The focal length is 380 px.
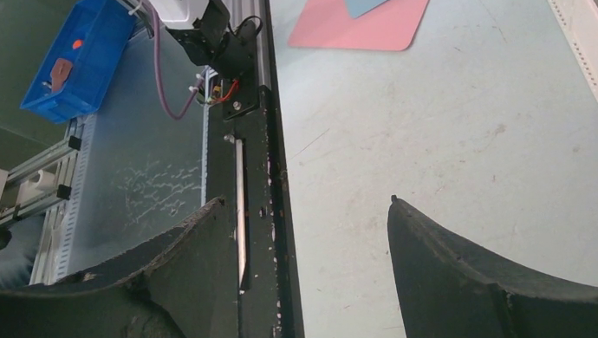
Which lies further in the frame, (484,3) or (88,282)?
(484,3)

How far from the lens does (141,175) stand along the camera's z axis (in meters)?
0.691

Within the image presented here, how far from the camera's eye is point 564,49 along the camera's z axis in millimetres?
385

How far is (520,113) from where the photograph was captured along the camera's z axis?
386 mm

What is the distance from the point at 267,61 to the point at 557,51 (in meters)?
0.416

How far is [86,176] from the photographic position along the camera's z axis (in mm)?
794

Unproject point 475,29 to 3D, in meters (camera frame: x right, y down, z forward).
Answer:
(0.217, -0.173, 0.448)

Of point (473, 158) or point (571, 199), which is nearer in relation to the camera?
point (571, 199)

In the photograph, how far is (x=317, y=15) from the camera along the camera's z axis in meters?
0.607

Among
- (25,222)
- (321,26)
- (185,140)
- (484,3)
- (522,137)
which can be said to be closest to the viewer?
(522,137)

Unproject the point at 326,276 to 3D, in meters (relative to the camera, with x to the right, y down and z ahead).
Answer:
(0.032, 0.125, 0.437)

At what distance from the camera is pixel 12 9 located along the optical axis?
157.7 centimetres

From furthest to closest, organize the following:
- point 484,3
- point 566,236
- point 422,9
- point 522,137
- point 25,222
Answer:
point 25,222 > point 422,9 > point 484,3 > point 522,137 > point 566,236

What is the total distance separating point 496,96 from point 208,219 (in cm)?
39.1

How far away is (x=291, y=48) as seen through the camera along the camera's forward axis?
61.3 cm

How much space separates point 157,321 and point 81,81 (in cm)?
89.7

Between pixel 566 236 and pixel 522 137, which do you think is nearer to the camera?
pixel 566 236

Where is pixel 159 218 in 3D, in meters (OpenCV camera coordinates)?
(-0.228, 0.082, 0.621)

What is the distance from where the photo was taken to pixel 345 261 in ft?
1.413

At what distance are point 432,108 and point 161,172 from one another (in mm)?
464

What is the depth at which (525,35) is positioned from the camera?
1.353 feet

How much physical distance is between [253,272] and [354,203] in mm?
160

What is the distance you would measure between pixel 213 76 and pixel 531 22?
0.505 m
